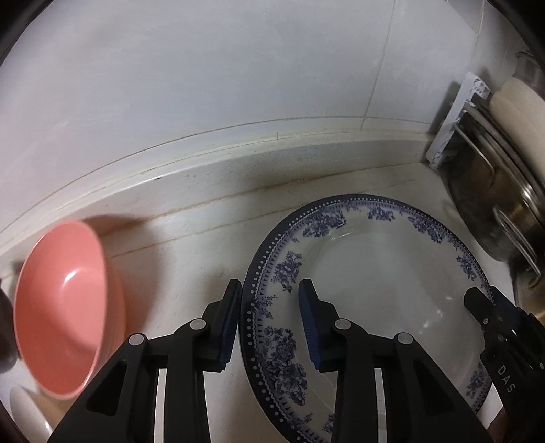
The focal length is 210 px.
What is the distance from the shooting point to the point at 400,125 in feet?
0.635

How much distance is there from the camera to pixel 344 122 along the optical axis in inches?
6.81

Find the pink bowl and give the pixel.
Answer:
(63,307)

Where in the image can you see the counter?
(190,258)

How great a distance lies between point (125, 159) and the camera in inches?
4.97

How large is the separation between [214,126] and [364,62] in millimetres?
132

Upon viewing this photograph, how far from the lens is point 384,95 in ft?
0.510

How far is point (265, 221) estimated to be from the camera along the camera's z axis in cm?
17.1

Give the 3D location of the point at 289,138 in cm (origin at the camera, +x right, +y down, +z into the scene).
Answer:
(1.4, -6.8, 16.3)

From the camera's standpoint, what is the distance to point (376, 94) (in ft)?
0.504

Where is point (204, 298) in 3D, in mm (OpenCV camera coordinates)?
(-46, 52, 132)

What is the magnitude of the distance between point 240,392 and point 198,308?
6.3 cm

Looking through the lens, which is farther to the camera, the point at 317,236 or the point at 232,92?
the point at 317,236

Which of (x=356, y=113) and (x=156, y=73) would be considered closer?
(x=156, y=73)

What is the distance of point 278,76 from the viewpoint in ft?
0.401

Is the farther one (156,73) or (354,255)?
(354,255)

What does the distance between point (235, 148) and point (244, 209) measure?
0.167ft

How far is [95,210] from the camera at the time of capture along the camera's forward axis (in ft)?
0.430

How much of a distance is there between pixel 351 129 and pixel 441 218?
147 mm
